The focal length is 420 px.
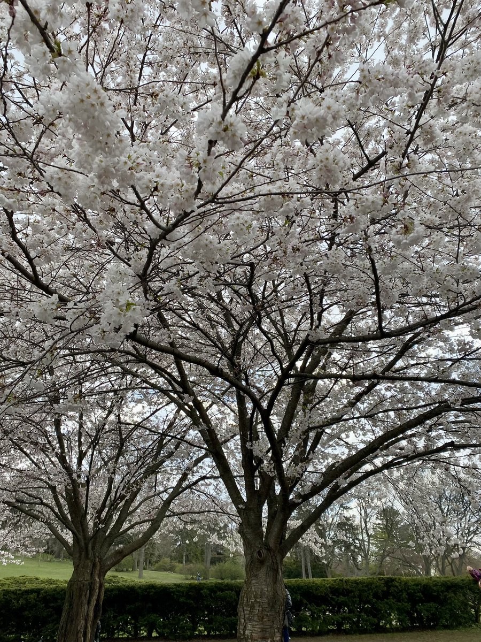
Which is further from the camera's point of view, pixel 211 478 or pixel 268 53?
pixel 211 478

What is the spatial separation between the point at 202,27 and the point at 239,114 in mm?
2045

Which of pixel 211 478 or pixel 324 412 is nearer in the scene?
pixel 324 412

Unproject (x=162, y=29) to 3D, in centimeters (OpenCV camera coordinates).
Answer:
(-66, -244, 350)

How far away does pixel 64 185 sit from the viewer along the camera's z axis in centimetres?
214

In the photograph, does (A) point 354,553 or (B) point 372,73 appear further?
(A) point 354,553

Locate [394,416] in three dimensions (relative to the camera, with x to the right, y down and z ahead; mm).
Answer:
(2168, 1346, 5902)

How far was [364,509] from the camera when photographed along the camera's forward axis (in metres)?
16.8

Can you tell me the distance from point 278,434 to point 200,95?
387 centimetres

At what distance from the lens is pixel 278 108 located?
77.4 inches

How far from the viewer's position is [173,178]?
2.10 meters

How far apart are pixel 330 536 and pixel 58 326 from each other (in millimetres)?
19322

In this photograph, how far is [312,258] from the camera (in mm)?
3242

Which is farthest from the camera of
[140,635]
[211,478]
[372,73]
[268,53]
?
[140,635]

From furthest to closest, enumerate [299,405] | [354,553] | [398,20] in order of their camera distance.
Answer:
[354,553]
[299,405]
[398,20]

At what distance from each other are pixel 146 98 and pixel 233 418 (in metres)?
5.96

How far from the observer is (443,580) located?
34.6 ft

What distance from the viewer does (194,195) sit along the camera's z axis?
2.02 metres

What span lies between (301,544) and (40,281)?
15619mm

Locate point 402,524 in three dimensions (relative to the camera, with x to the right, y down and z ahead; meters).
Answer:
(6.78, 8.48, 17.48)

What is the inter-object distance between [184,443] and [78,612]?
3.09 m

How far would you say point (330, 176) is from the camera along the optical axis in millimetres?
2309

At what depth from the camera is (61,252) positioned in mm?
3592
